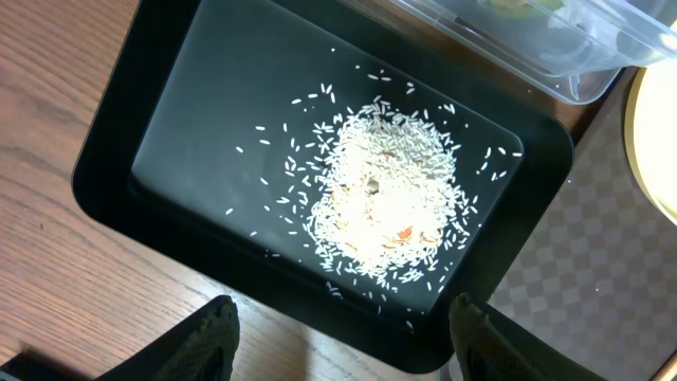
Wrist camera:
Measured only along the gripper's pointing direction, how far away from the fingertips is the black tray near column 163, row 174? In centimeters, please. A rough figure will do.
16 cm.
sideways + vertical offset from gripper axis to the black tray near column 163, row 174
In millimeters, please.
Left 130 mm; down 27 mm.
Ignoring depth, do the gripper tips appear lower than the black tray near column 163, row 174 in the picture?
Yes.
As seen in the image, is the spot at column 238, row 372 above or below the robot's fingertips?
Below.
